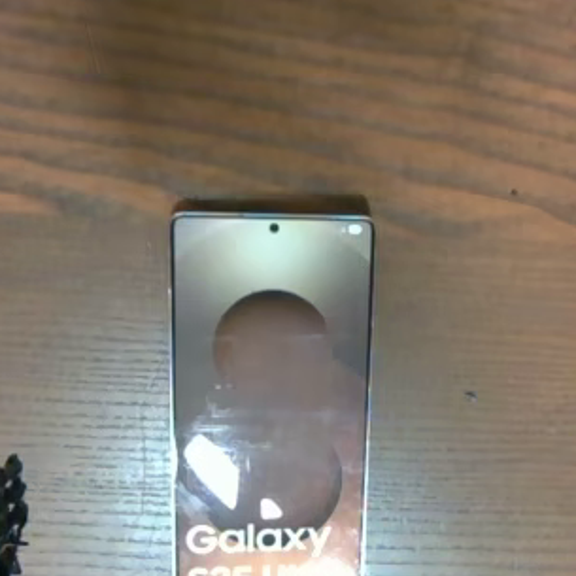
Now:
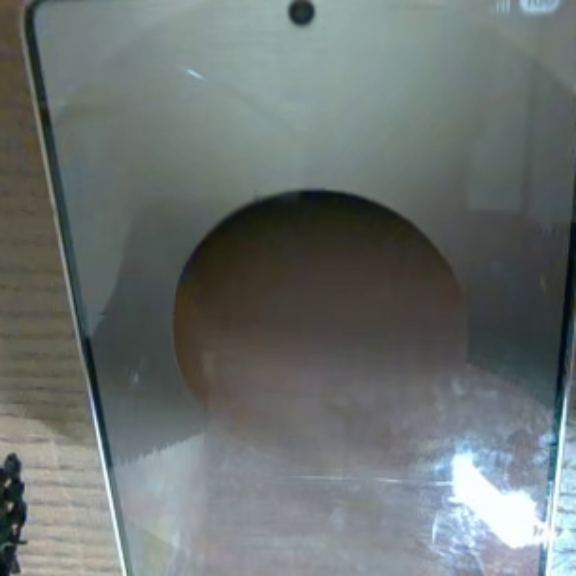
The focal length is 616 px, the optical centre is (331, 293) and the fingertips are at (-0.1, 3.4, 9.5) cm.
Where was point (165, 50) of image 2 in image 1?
[222, 238]
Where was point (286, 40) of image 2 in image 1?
[268, 238]
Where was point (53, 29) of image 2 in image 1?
[181, 228]
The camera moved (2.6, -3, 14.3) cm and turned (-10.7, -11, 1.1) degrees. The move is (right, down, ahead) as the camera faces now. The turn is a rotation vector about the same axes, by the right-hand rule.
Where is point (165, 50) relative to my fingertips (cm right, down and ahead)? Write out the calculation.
In image 1: (222, 238)
Lens distortion: small
Without the rotation = (222, 238) rotated by (10.7, 11, -1.1) degrees = (338, 121)
Disparity in x = 338 − 165 = 173 px
Pixels from centre = 338 − 331 = 7 px
Depth = (focal length × move right − pixels from centre × move ahead) ÷ disparity = (616 × 2.6 − 7 × 14.3) ÷ 173 = (1601.6 − 100.1) ÷ 173 = 1501.5 ÷ 173 = 8.7 cm
Right of the camera = (x − centre x) × depth ÷ focal length = (165 − 331) × 8.7 ÷ 616 = -2.3 cm
Down from the camera = (y − centre y) × depth ÷ focal length = (50 − 293) × 8.7 ÷ 616 = -3.4 cm
Offset = (right, down, depth) − fingertips = (-2.3, -3.4, 8.7) − (-0.1, 3.4, 9.5) = (-2.2, -6.8, -0.8) cm
Between the fingers? no
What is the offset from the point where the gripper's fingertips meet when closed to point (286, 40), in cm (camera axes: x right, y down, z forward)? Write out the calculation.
In image 1: (268, 238)
Lens distortion: small
Without the rotation = (268, 238) rotated by (10.7, 11, -1.1) degrees = (385, 119)
Disparity in x = 385 − 286 = 99 px
Pixels from centre = 385 − 331 = 54 px
Depth = (focal length × move right − pixels from centre × move ahead) ÷ disparity = (616 × 2.6 − 54 × 14.3) ÷ 99 = (1601.6 − 772.2) ÷ 99 = 829.4 ÷ 99 = 8.4 cm
Right of the camera = (x − centre x) × depth ÷ focal length = (286 − 331) × 8.4 ÷ 616 = -0.6 cm
Down from the camera = (y − centre y) × depth ÷ focal length = (40 − 293) × 8.4 ÷ 616 = -3.5 cm
Offset = (right, down, depth) − fingertips = (-0.6, -3.5, 8.4) − (-0.1, 3.4, 9.5) = (-0.5, -6.9, -1.1) cm
Between the fingers? no
